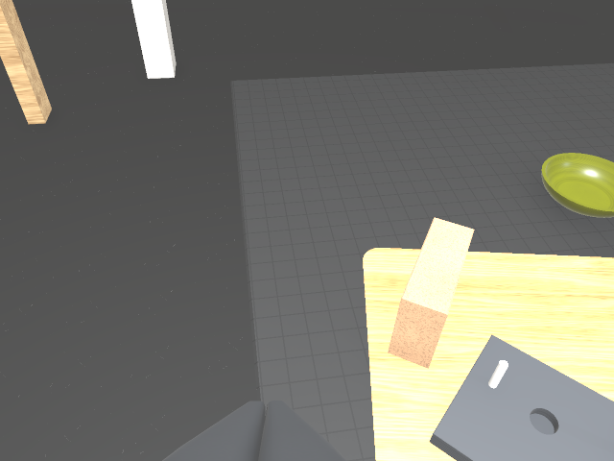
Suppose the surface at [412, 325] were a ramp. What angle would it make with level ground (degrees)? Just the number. 90
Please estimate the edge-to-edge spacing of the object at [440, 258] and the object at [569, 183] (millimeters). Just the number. 130
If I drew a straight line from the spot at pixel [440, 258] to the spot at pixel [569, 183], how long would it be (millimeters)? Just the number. 224
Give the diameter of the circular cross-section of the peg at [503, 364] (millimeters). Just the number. 5
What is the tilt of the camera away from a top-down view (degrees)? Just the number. 47
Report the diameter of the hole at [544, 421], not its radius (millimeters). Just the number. 15
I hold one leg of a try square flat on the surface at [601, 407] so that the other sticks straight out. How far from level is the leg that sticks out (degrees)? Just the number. 90
